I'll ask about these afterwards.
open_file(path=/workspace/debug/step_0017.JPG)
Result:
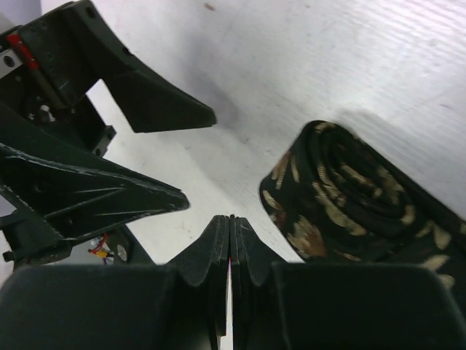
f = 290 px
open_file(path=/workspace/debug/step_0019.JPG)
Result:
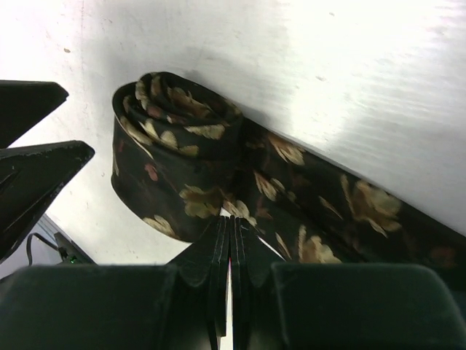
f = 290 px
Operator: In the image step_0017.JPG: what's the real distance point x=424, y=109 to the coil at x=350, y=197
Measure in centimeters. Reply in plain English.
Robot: ~6.3 cm
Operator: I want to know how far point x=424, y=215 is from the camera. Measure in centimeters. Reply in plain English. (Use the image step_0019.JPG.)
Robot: Its depth is about 11.8 cm.
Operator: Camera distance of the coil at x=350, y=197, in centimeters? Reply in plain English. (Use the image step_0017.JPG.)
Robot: 14.5 cm from the camera.
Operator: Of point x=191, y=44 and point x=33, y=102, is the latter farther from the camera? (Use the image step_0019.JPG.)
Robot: Yep
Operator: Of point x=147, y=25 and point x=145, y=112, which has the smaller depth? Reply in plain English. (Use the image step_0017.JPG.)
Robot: Point x=145, y=112 is closest.
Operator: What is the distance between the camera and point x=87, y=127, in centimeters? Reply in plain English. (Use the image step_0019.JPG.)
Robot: Looks like 30.3 cm.
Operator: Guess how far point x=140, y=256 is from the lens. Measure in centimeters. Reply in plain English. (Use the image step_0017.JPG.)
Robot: Approximately 44.9 cm.
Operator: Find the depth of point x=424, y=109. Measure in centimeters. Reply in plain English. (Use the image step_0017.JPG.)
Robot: Depth: 15.1 cm.
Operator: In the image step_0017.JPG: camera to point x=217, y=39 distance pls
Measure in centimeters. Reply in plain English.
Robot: Somewhere near 23.5 cm.
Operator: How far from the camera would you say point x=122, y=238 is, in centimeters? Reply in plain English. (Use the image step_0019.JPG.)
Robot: Somewhere near 35.7 cm.
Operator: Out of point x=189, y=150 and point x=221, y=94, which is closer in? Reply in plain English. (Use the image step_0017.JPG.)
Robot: Closer: point x=221, y=94
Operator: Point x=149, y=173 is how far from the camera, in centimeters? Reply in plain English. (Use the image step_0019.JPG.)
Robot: Maybe 14.7 cm.
